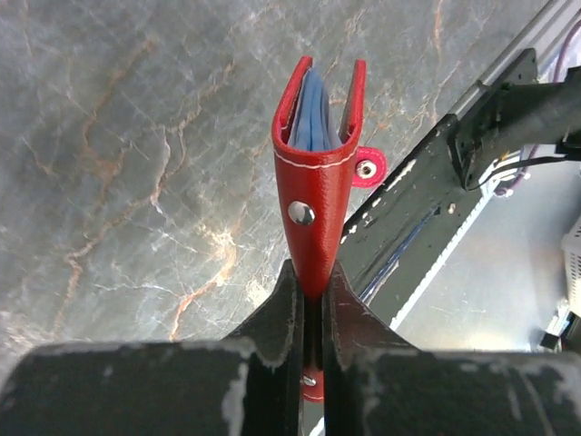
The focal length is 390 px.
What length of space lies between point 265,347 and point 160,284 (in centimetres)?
16.7

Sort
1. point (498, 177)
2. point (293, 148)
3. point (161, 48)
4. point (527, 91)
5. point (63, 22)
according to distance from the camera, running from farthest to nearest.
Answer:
point (498, 177) → point (527, 91) → point (161, 48) → point (63, 22) → point (293, 148)

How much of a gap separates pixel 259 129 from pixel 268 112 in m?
0.013

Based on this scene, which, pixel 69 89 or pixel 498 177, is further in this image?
pixel 498 177

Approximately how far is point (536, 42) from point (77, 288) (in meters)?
0.554

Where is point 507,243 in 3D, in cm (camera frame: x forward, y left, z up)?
(50.6, -29.3, -3.5)

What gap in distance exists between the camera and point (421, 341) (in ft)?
1.339

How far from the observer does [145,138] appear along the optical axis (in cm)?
20.7

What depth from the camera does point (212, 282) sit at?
0.245 m

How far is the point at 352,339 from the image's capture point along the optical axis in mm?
76

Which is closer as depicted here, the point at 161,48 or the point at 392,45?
the point at 161,48

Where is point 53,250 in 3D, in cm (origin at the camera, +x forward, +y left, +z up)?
(19.1, 11.0, -1.5)

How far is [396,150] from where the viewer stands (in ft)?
1.087

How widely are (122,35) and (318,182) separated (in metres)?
0.156

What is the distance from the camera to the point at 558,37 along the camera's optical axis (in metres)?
0.504

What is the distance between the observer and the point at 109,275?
0.682 feet

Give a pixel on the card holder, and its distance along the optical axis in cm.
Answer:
[320, 186], 8.8 cm

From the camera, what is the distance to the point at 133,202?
20.9 centimetres
